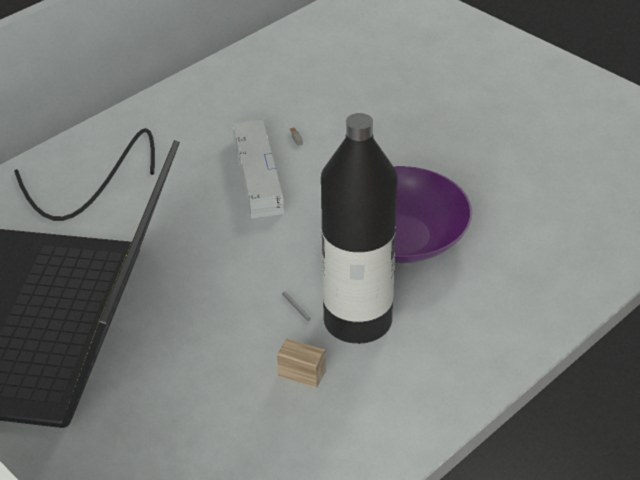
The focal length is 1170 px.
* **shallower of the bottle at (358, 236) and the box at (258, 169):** the bottle
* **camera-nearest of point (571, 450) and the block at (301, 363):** the block at (301, 363)
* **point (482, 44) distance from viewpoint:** 196 centimetres
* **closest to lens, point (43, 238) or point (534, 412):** point (43, 238)
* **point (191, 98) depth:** 185 centimetres
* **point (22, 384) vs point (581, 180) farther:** point (581, 180)
